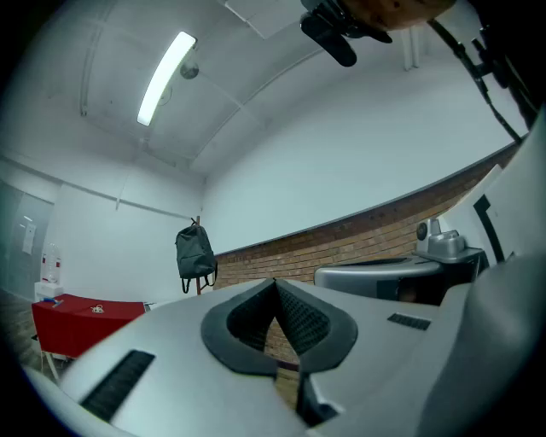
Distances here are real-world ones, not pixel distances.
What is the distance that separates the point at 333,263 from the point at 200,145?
263.7 centimetres

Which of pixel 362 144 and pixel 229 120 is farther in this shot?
pixel 229 120

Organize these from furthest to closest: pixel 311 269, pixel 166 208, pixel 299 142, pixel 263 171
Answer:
pixel 166 208
pixel 263 171
pixel 299 142
pixel 311 269

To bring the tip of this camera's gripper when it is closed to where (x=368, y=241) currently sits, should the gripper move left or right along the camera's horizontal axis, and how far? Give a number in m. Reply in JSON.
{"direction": "right", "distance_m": 0.714}

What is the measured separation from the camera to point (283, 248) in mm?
1261

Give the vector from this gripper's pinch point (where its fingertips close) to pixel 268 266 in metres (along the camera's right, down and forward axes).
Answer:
(-0.068, 0.471, 1.213)

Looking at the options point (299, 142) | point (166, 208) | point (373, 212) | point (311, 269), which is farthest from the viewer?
point (166, 208)

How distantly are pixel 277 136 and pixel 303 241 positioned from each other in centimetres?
134.5

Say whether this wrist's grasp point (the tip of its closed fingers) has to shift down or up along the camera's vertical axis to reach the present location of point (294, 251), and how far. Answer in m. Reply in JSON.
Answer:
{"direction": "down", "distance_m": 0.266}

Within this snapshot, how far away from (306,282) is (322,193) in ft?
2.590

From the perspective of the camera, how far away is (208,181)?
2413 mm

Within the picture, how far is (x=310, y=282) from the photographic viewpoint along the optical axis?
1035mm

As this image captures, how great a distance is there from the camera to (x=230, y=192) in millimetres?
1837

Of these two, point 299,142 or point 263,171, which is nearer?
point 299,142

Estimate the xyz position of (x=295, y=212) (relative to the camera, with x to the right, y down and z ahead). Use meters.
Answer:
(0.199, -0.043, 1.172)

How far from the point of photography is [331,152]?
3.502 ft

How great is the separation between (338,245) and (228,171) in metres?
1.939

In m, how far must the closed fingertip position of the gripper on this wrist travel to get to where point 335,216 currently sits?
0.984

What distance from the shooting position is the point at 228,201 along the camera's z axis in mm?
1828

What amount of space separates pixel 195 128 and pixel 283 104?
4.583 ft

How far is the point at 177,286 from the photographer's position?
1545 millimetres

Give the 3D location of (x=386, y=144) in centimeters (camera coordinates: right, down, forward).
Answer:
(93.8, -61.2, 78.9)

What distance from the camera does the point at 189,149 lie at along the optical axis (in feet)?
6.457

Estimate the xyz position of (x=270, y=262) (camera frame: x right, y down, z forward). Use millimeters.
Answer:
(-32, 474, 1316)

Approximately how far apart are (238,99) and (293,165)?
3.861 feet

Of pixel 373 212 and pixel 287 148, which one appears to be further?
pixel 287 148

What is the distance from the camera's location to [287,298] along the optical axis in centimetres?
8.5
